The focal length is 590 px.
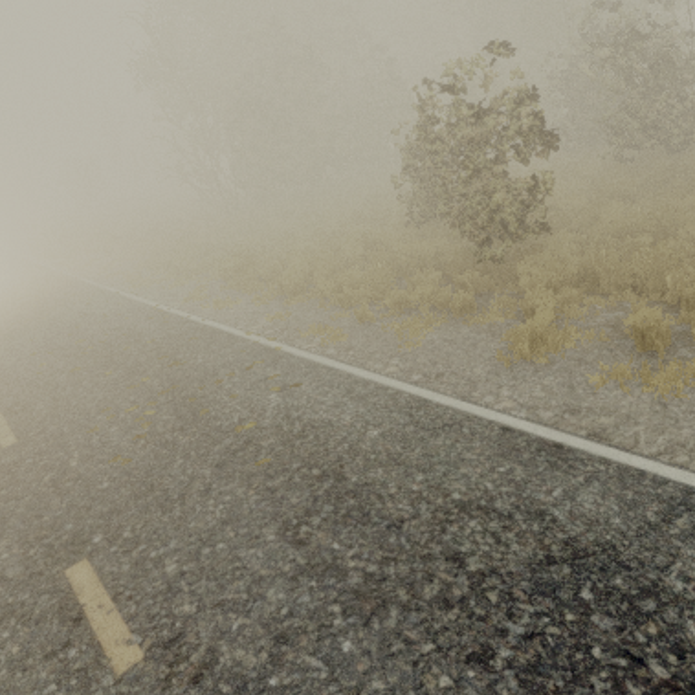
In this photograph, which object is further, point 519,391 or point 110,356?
point 110,356

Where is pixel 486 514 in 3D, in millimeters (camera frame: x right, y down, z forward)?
(1097, 1273, 4532)

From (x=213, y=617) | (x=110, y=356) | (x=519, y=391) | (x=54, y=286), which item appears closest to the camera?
(x=213, y=617)

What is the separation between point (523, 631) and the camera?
350 cm

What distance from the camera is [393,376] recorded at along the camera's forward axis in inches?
300

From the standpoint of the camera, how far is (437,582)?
4.04 m

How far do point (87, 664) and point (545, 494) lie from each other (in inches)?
134

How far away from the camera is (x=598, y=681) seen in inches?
122

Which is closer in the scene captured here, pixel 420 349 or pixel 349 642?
pixel 349 642

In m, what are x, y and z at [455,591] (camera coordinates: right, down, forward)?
(0.73, 1.59, 3.92)

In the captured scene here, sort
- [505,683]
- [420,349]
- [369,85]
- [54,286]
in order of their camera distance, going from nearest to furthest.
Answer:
[505,683], [420,349], [54,286], [369,85]

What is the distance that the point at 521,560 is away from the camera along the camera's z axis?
158 inches

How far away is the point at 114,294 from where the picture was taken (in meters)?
16.4

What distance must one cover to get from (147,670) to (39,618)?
1281mm

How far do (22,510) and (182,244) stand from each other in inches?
523

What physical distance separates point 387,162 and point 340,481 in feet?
90.6

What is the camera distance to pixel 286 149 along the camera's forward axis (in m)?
26.7

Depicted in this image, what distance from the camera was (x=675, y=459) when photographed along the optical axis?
474cm

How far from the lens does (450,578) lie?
13.2ft

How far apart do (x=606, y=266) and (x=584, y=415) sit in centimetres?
432

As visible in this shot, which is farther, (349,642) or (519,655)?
(349,642)

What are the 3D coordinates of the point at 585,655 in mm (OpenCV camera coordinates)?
(1336, 1697, 3247)

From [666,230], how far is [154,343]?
380 inches
